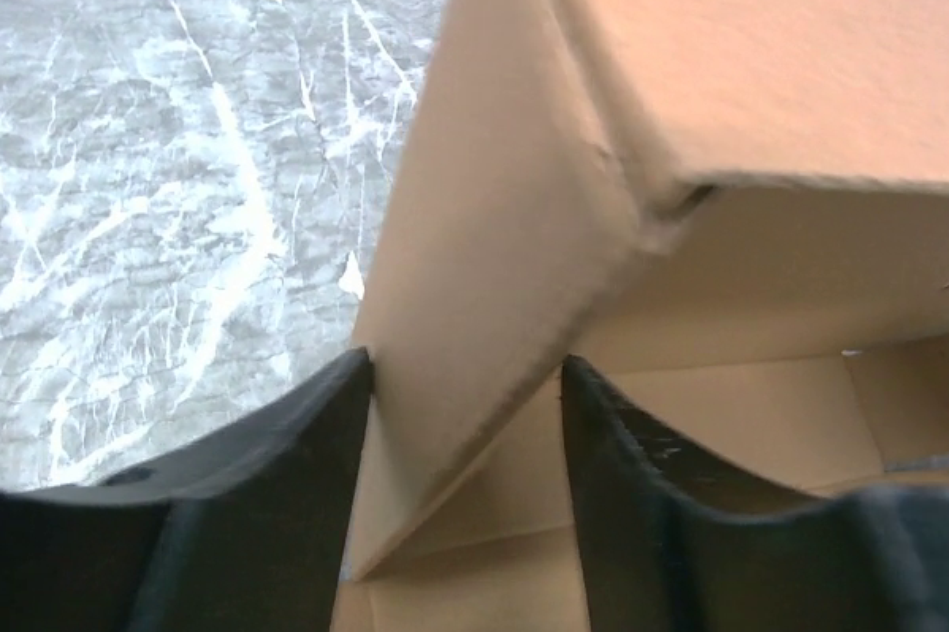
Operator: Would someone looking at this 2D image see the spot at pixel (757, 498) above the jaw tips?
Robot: No.
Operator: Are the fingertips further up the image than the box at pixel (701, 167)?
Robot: No.
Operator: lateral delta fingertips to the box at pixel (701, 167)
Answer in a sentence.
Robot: The left-right offset of the box at pixel (701, 167) with respect to the end effector is 1.2 in right.
